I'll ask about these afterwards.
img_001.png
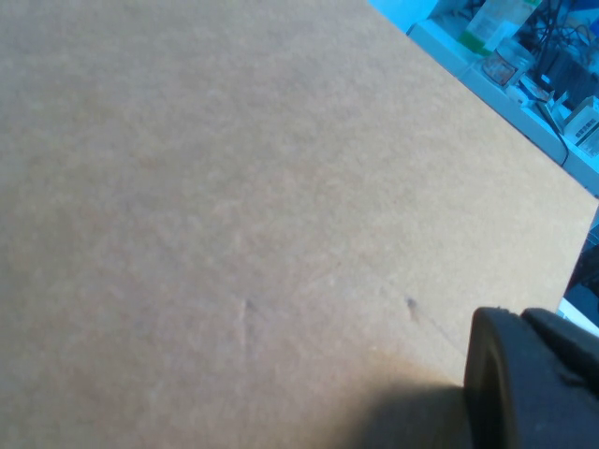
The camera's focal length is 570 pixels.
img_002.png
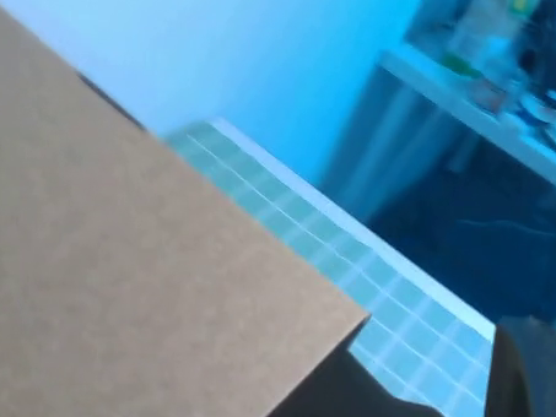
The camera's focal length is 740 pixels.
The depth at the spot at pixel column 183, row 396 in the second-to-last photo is 21 cm.
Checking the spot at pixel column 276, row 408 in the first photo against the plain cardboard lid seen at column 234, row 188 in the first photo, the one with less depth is the spot at pixel column 276, row 408 in the first photo.
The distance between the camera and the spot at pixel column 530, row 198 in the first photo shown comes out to 41 cm.
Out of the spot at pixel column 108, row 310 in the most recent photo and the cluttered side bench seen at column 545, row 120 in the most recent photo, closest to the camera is the spot at pixel column 108, row 310 in the most recent photo.
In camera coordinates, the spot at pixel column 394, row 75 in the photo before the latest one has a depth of 44 cm.
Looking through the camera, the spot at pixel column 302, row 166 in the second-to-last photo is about 32 cm away.
